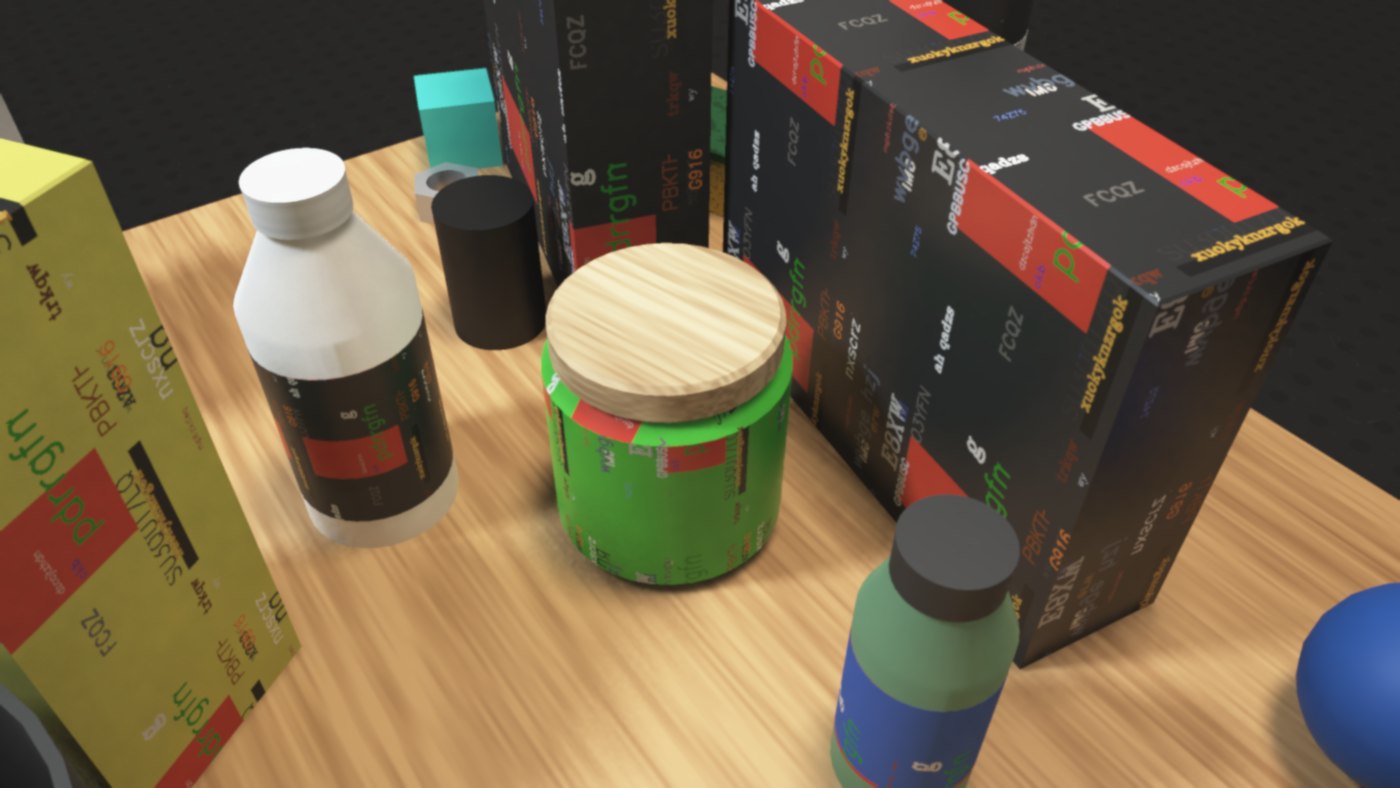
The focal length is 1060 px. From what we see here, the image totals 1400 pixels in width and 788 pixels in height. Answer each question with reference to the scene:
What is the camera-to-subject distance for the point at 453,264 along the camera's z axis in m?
0.45

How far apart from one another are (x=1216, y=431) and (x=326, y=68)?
84.32 inches

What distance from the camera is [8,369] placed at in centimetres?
22.6

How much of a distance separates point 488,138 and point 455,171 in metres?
0.03

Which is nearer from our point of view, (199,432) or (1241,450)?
(199,432)

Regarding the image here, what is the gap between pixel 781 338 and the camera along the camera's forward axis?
33.4 centimetres

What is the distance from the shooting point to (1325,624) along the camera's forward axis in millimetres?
317

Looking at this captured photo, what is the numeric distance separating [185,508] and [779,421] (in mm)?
177

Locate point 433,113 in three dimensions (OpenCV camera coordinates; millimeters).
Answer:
(-139, -147, 556)

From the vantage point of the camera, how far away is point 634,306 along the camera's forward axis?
34.3cm

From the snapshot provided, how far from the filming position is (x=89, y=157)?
1879 mm

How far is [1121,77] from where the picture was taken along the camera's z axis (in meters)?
2.13

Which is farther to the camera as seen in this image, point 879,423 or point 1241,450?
point 1241,450

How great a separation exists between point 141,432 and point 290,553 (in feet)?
0.43

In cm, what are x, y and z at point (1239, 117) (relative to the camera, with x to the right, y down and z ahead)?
(102.0, -52.3, 201.3)

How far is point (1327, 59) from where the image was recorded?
2196 mm
